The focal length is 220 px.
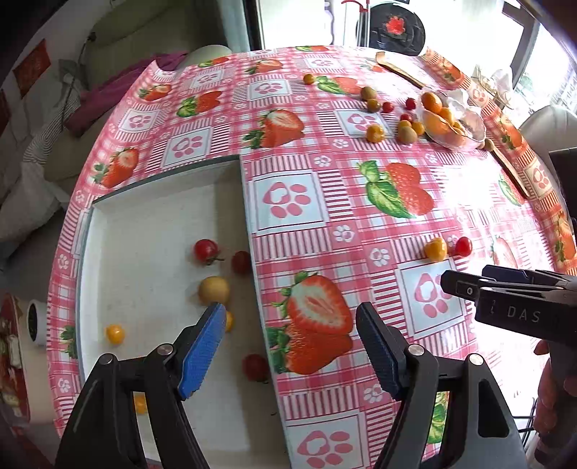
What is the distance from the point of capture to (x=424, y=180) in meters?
0.228

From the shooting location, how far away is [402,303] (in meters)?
0.178

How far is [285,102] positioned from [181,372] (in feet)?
1.147

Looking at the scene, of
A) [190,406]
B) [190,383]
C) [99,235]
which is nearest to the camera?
[190,383]

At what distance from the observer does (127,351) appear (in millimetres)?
162

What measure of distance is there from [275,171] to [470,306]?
0.260m

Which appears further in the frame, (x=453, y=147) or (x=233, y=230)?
(x=453, y=147)

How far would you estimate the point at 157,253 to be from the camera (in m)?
0.202

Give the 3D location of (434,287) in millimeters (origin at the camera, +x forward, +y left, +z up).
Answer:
(181, -140, -40)

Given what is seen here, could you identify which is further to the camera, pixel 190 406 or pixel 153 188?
pixel 153 188

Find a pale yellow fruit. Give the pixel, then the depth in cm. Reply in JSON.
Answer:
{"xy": [214, 289], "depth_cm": 16.4}

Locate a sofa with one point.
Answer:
[119, 43]

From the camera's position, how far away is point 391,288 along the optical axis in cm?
18.4

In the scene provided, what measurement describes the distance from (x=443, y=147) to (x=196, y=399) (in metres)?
0.435

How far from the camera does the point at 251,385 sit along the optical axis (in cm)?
15.5

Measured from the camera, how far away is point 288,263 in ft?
0.649

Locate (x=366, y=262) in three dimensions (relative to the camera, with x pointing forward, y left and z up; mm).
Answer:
(195, -69, -15)

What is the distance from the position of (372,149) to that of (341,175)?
0.065 meters

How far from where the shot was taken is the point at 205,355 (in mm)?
82

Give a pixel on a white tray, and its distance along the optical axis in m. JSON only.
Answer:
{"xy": [152, 224], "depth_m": 0.215}
